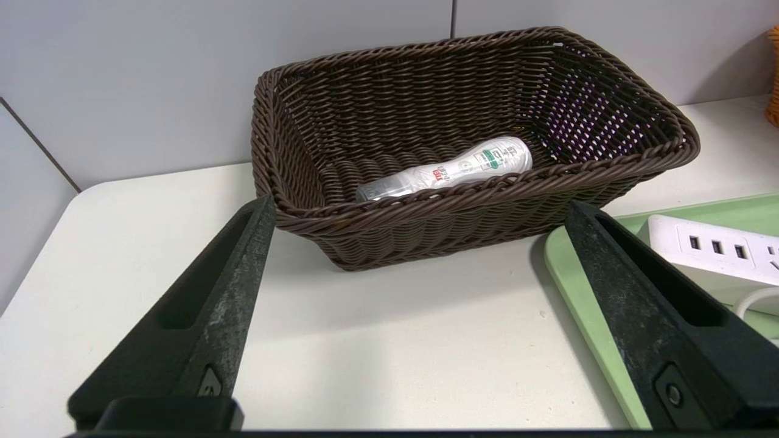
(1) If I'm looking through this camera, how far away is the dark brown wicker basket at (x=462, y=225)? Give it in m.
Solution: 0.285 m
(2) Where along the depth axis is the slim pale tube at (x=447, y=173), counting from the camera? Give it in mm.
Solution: 316 mm
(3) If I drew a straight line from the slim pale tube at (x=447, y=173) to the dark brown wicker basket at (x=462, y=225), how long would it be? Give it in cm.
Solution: 5.2 cm
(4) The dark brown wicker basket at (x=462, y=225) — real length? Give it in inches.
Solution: 11.7 in
